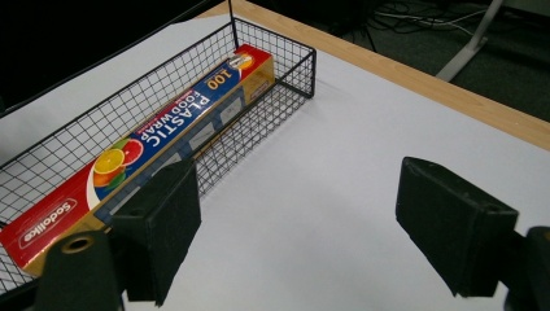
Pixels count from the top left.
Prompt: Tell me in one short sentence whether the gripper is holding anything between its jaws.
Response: No, there is nothing held between the gripper's jaws.

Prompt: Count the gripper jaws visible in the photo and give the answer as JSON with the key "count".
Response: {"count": 2}

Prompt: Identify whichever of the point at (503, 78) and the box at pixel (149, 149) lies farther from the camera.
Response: the point at (503, 78)

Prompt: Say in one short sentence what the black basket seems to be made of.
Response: The black basket seems to be made of metal wire.

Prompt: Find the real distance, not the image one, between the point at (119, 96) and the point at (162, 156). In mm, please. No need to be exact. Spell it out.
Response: two hundred four millimetres

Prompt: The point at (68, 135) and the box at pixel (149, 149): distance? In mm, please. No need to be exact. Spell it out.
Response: one hundred eighty-eight millimetres

